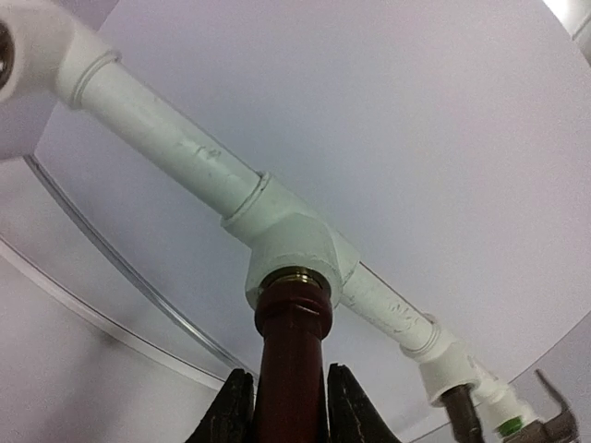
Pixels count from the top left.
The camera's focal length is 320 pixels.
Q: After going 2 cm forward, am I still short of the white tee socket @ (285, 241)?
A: Yes.
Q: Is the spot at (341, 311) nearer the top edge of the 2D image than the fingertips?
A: Yes.
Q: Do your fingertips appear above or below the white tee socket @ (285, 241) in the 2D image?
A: Below.
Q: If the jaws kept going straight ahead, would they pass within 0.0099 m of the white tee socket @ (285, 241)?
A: No.
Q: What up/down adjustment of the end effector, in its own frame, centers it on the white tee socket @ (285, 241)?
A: Up: 2.4 cm.
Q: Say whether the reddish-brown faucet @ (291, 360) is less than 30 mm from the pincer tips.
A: Yes.
